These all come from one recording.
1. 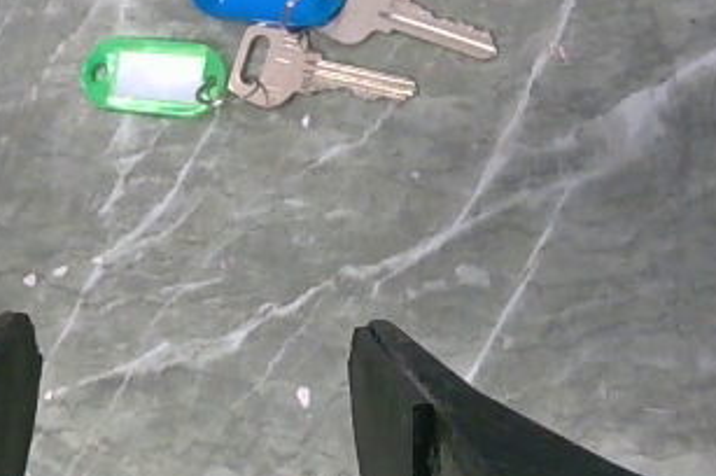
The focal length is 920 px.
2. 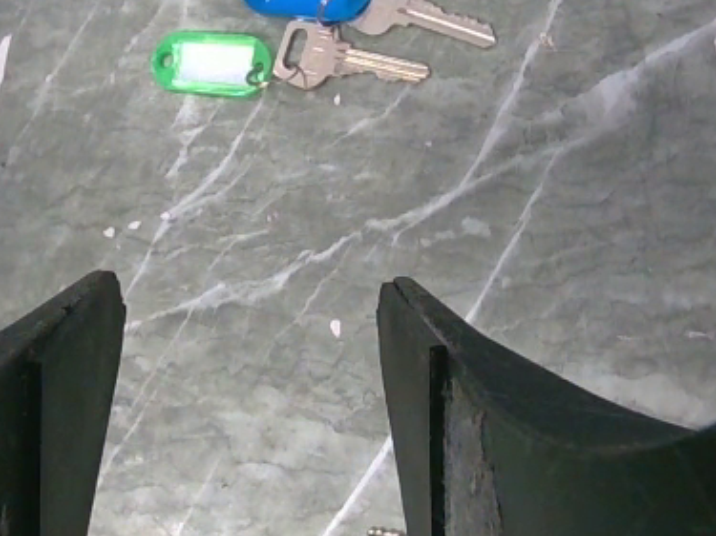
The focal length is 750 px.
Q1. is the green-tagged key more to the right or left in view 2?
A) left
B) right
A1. A

